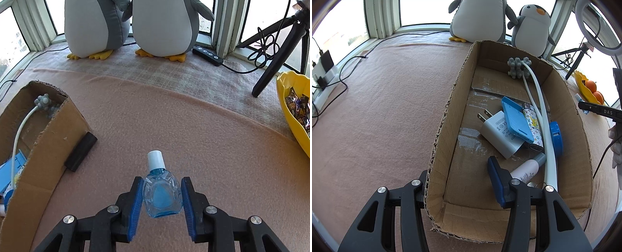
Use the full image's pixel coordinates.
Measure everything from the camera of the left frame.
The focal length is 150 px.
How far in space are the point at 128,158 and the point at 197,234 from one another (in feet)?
0.399

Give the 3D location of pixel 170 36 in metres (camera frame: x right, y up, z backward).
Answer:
(0.025, 0.159, -0.231)

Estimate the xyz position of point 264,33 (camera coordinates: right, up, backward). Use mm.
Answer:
(191, 176, -178)

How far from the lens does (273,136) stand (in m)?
0.165

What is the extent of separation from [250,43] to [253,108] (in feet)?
0.508

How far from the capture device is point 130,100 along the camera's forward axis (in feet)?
0.710

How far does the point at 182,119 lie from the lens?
0.190 meters

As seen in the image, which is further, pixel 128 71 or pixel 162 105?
pixel 128 71

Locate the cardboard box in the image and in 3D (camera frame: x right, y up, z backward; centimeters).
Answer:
(40, 144), at (-11.2, -1.4, -11.4)

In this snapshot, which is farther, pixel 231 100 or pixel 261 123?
pixel 231 100

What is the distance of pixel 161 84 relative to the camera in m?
0.234

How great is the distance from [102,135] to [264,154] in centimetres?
21.3

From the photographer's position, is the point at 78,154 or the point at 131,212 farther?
the point at 78,154

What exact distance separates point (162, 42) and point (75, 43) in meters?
0.214

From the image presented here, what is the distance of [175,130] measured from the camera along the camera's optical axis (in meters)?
0.182

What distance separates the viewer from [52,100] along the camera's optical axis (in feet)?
0.578

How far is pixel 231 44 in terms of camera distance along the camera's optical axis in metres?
0.257

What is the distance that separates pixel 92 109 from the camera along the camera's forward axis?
0.214 m
